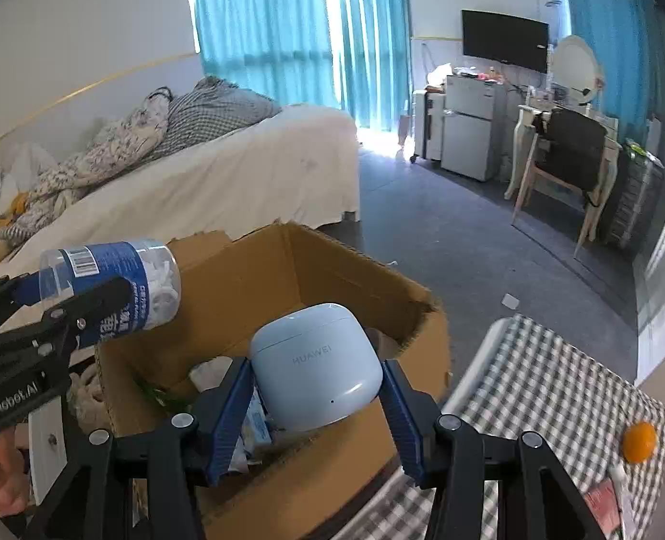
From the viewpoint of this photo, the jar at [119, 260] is 138 mm away.
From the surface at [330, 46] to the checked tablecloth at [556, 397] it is 3579 mm.
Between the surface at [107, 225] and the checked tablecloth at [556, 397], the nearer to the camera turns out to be the checked tablecloth at [556, 397].
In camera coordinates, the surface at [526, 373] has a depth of 297 mm.
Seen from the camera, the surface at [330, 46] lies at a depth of 2633 mm.
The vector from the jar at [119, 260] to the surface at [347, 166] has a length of 1313 mm.
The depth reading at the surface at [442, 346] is 258 mm.
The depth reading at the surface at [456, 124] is 1932 mm.
